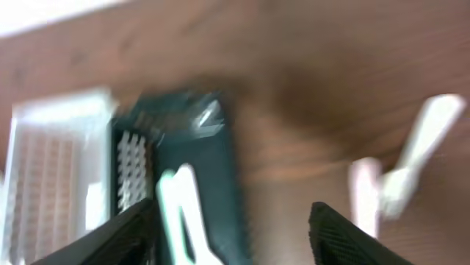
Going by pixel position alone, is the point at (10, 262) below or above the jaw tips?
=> below
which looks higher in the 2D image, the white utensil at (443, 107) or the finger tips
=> the white utensil at (443, 107)
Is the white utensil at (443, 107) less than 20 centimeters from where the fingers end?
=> no
